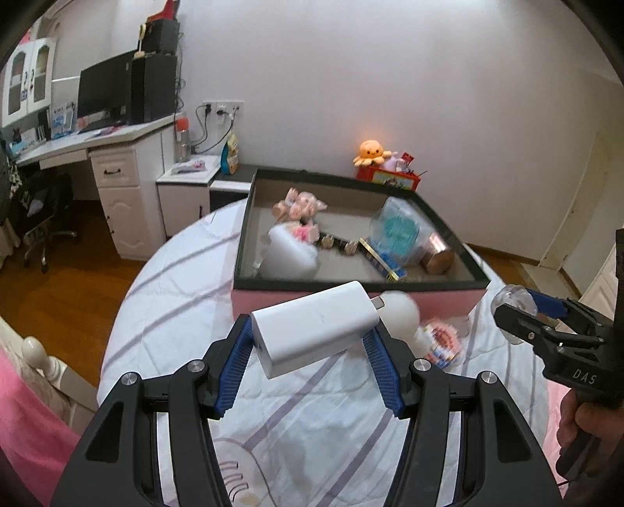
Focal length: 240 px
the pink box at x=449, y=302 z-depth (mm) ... 225
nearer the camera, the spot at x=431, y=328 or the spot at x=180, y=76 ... spot at x=431, y=328
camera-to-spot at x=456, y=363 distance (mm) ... 197
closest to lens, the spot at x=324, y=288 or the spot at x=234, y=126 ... spot at x=324, y=288
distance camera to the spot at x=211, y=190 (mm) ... 1075
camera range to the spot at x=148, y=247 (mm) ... 1086
